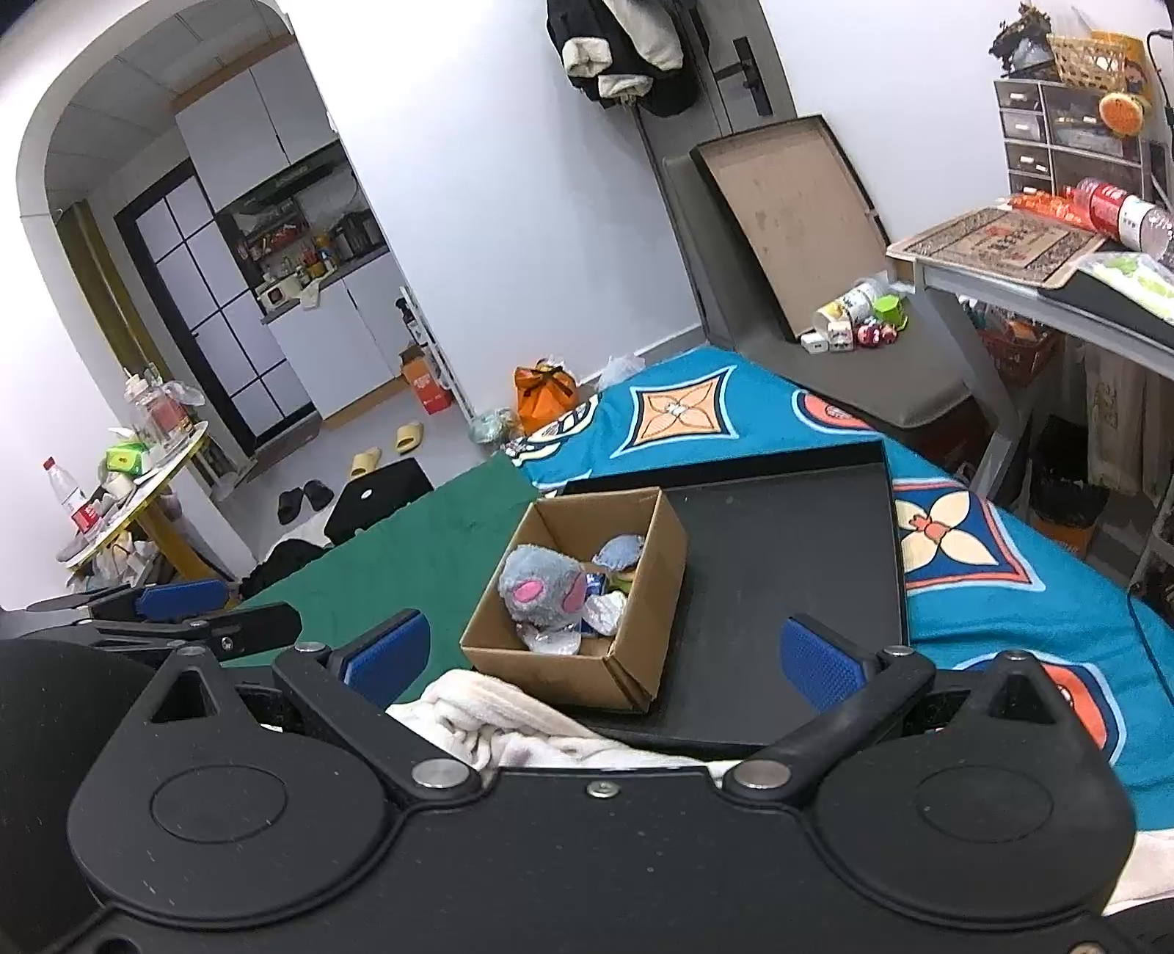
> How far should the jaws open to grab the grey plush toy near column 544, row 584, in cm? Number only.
8.0
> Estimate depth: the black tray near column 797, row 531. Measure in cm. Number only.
54.9
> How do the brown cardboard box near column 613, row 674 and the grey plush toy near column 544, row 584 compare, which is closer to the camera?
brown cardboard box
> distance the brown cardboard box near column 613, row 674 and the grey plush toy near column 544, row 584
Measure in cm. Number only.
11.0
